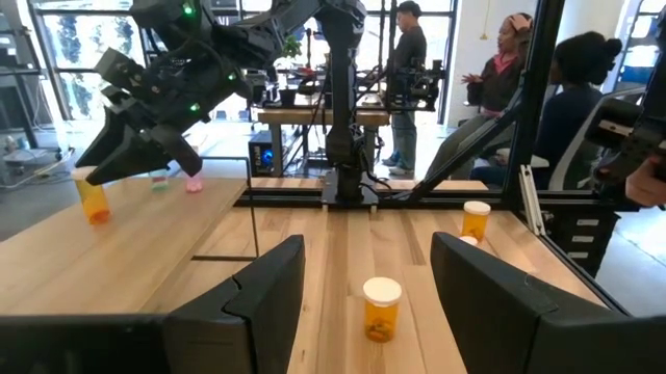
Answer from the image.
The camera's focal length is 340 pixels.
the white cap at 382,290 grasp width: 43 millimetres.
